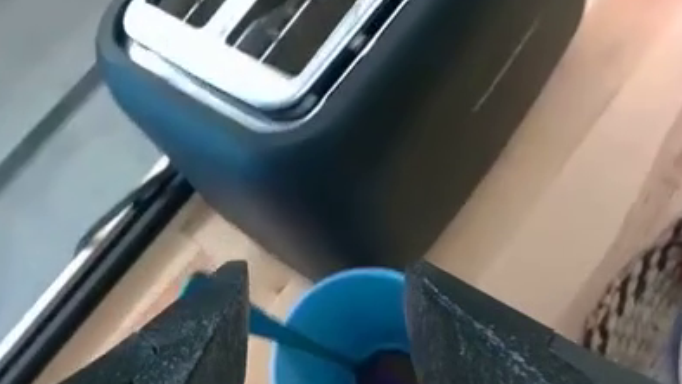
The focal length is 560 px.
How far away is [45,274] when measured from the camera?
4.542 feet

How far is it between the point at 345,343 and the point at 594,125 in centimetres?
20.4

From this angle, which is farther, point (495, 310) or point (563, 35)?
point (563, 35)

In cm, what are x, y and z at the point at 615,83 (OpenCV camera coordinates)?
(16.4, -6.6, 35.8)

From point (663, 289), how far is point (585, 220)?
0.05 meters

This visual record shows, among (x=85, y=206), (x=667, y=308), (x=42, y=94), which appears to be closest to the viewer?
(x=667, y=308)

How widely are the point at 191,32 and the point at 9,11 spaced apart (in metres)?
2.04

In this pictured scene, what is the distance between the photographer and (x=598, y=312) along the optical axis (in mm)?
306

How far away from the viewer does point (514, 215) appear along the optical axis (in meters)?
0.34

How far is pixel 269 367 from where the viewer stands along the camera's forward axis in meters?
0.33

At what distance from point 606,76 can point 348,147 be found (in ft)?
0.78

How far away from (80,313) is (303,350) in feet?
0.64

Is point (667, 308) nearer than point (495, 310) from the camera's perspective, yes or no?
No

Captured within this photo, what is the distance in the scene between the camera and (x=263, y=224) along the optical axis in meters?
0.25

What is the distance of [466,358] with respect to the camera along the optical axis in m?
0.08

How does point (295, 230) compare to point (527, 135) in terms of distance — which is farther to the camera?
point (527, 135)

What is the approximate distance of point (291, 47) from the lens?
20.1 centimetres

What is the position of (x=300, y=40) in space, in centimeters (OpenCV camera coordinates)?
(-1.5, -5.5, 20.2)

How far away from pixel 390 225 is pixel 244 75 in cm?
10.0

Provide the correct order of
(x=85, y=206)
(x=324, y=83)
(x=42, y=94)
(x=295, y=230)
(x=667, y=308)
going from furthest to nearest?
(x=42, y=94)
(x=85, y=206)
(x=667, y=308)
(x=295, y=230)
(x=324, y=83)

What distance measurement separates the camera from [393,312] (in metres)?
0.26

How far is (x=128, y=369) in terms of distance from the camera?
0.06 meters

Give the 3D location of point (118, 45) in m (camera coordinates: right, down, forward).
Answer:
(-0.089, -0.058, 0.213)
